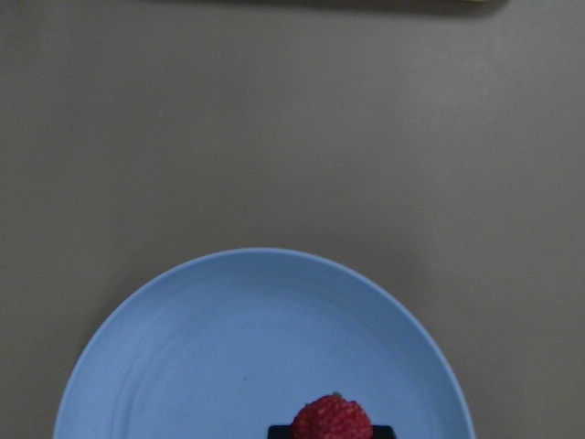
For this image, determine the depth of the surface at column 288, row 122. Tell me briefly.
Answer:
The surface at column 288, row 122 sits about 27.8 cm away.
Say the depth of the surface at column 447, row 43. Tell me briefly.
Answer:
Maybe 28.1 cm.
Range to the surface at column 407, row 299? Tell me briefly.
Answer:
Close to 25.2 cm.
